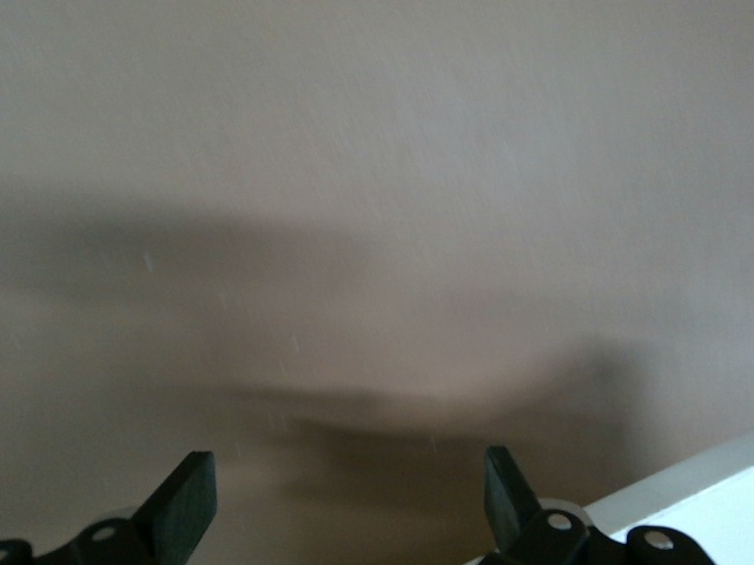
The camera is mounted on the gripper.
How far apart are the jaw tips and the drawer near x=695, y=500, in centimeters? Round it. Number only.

12

